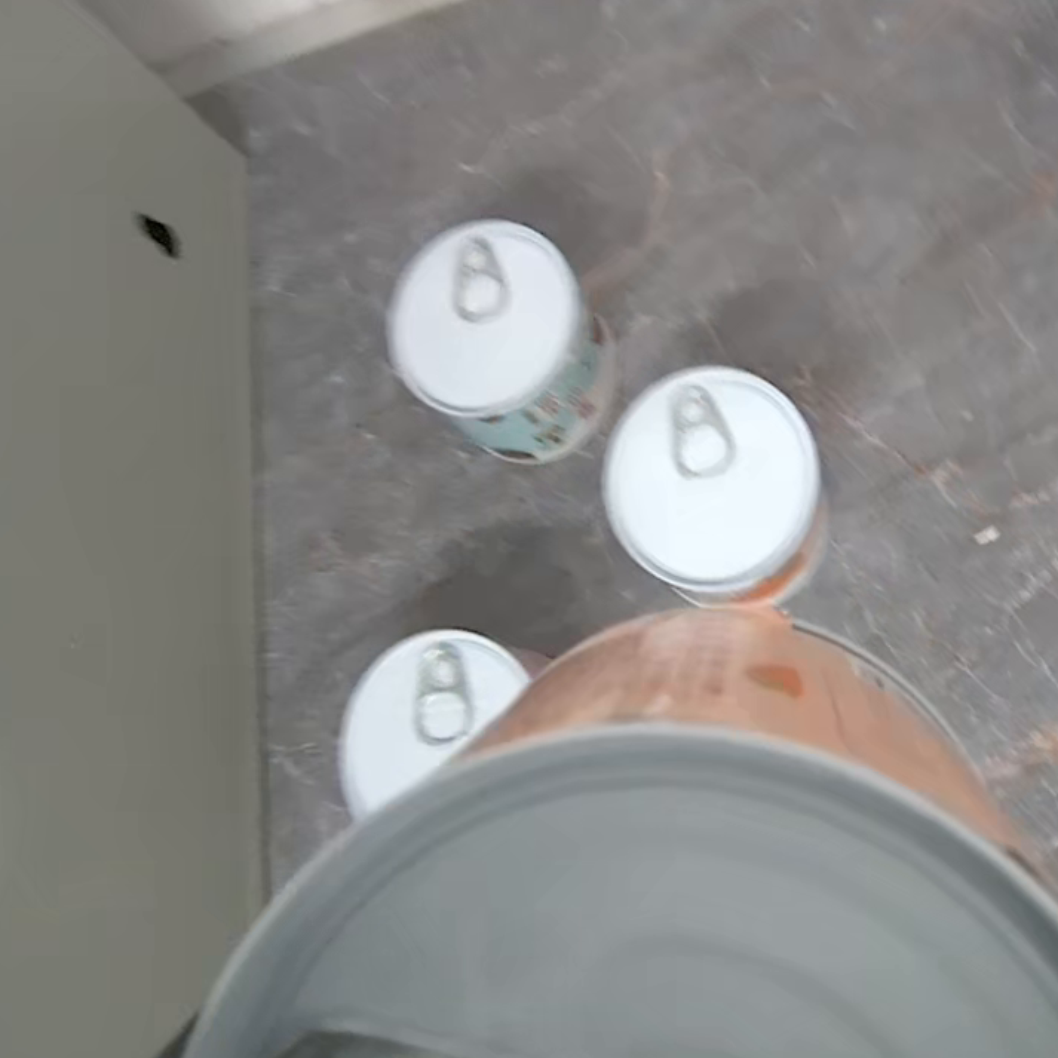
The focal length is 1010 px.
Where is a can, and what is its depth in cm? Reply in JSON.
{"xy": [505, 358], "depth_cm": 38.2}
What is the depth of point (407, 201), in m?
0.481
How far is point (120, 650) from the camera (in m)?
0.357
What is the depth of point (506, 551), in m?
0.427
